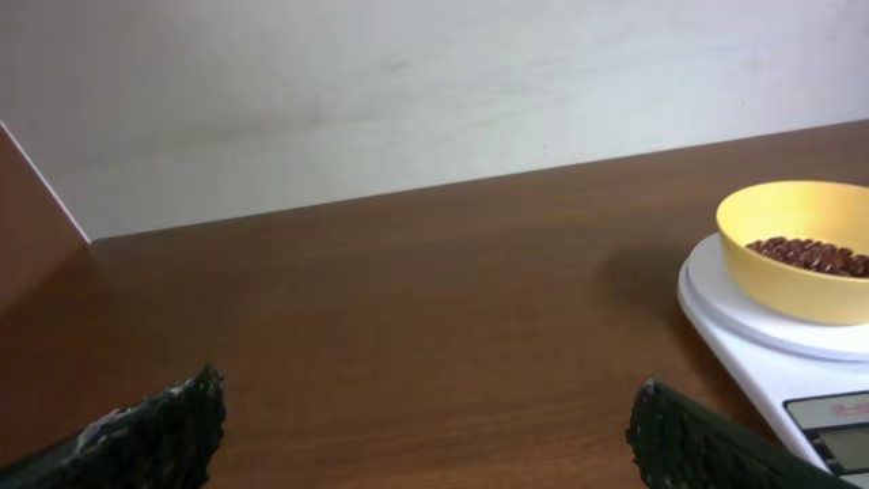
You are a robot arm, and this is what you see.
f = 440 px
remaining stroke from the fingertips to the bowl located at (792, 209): 0.24 metres
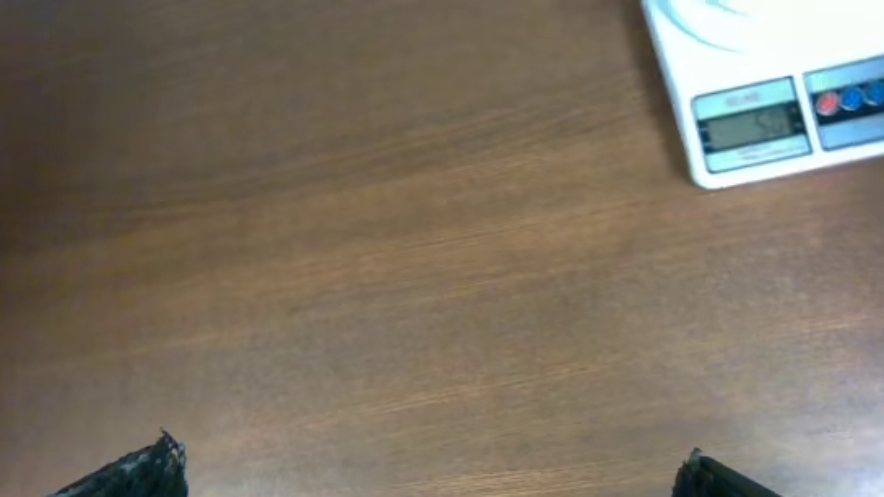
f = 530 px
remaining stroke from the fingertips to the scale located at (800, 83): 0.30 metres
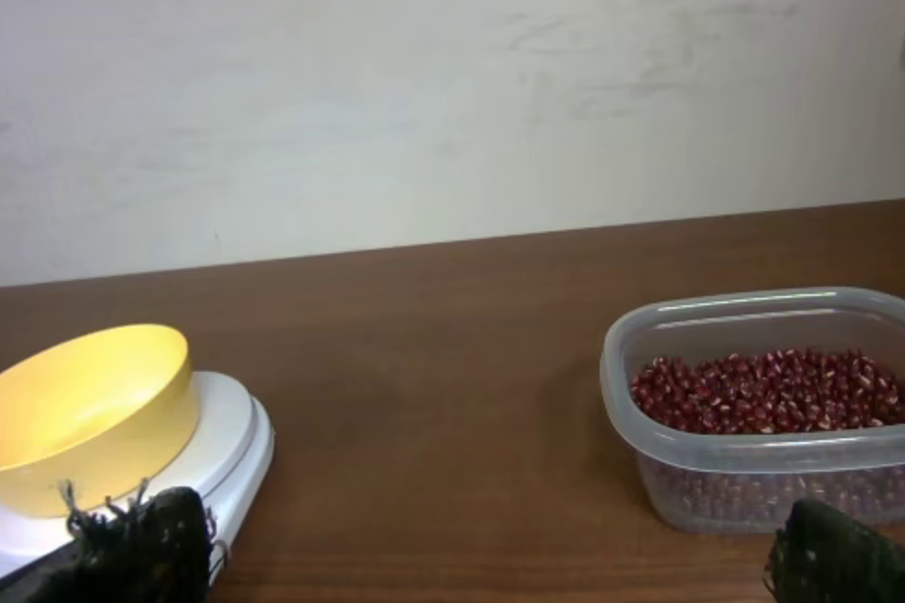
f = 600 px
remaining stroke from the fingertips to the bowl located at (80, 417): 0.22 metres
